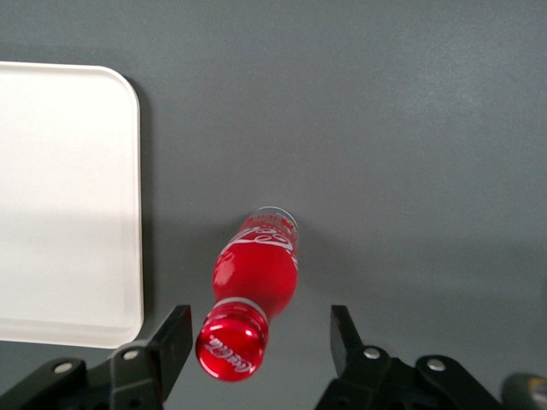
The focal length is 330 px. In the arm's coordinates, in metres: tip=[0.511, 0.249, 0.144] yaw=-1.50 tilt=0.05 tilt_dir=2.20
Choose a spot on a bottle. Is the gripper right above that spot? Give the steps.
Bottle: at (255, 272)
Going straight down, the gripper lands at: (256, 318)
Error right in the image ≈ -0.003 m
Error up in the image ≈ 0.014 m
Image right, in the arm's axes = (cos(yaw), sin(yaw)) = (cos(-1.50), sin(-1.50)) = (0.071, -0.997)
Image up, in the arm's axes = (-sin(yaw), cos(yaw)) = (0.997, 0.071)
Move = error right * image right + error up * image up = -0.003 * (0.071, -0.997) + 0.014 * (0.997, 0.071) = (0.014, 0.004) m
Goal = tip + move = (0.511, 0.249) + (0.014, 0.004) = (0.525, 0.253) m
Distance to move = sqrt(0.014^2 + 0.004^2) = 0.015 m
Lined up (within 0.02 m)? 0.015 < 0.02, so yes
